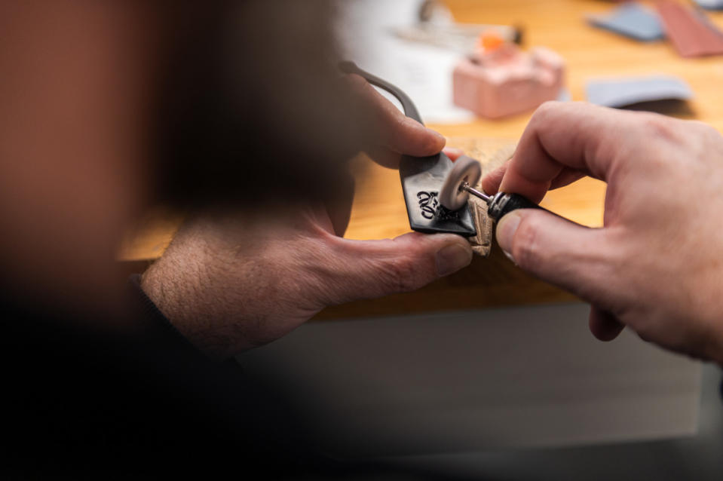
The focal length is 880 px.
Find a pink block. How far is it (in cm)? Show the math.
Pixel: (508, 81)
Edge pixels: (454, 90), (564, 71)
Apparent span = √((564 - 454)² + (90 - 71)²) = 112 px
Real span ≈ 6.8 cm
Distance = focal length · real span / apparent span = 880 · 6.8 / 112 = 53.4 cm
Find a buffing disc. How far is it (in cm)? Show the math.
Pixel: (456, 181)
Edge pixels: (446, 207), (473, 158)
Apparent span = √((473 - 446)² + (207 - 158)²) = 56 px
Real span ≈ 2.2 cm
Distance = focal length · real span / apparent span = 880 · 2.2 / 56 = 34.6 cm
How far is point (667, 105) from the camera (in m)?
0.522
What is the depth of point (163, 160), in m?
0.328
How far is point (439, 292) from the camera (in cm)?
42.6
